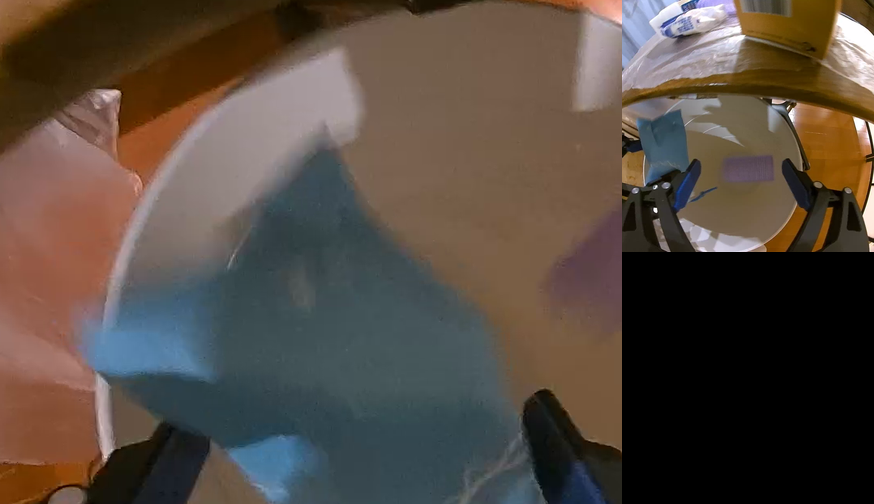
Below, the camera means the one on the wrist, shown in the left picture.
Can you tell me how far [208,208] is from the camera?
0.163m

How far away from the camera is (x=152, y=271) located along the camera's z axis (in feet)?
0.504

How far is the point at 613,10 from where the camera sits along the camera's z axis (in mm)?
1008

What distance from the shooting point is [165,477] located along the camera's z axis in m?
0.089
